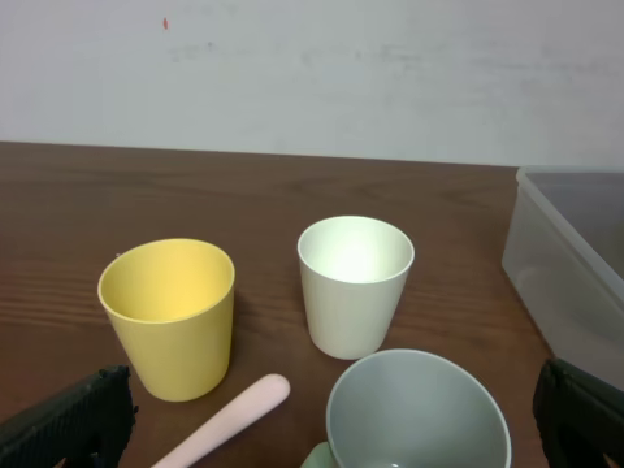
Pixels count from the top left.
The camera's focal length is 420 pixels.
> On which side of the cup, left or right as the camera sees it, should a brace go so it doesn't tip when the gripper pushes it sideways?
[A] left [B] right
[A] left
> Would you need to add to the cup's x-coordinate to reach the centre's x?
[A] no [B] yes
[B] yes
